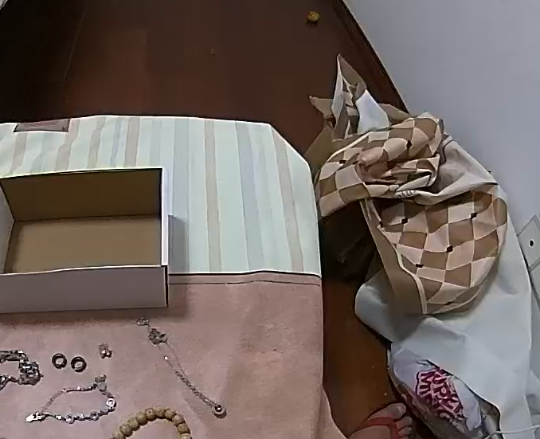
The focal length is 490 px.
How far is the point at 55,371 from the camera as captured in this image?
1.301ft

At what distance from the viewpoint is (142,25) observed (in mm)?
1658

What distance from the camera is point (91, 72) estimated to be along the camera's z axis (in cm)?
143.6

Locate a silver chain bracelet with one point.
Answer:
(5, 372)

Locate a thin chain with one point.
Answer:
(184, 370)

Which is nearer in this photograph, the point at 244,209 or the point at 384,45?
the point at 244,209

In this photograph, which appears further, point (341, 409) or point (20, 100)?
point (20, 100)

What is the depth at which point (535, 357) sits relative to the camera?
81.7 centimetres

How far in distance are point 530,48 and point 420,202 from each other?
1.327ft

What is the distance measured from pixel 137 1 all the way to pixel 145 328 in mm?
1730

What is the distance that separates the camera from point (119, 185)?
482mm

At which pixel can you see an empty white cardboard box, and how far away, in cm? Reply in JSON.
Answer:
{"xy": [78, 244], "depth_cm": 48.5}

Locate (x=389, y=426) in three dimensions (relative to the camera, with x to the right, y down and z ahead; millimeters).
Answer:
(218, 358, 795)

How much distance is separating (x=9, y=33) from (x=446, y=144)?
1.54 m

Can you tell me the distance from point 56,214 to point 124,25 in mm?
1393

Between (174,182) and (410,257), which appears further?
(410,257)

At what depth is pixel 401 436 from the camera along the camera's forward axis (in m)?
0.79

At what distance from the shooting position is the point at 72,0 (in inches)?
69.48

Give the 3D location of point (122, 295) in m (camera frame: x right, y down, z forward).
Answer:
(-0.135, 0.067, 0.431)

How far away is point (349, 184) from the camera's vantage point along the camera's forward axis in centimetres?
85.5

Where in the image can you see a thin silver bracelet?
(72,402)
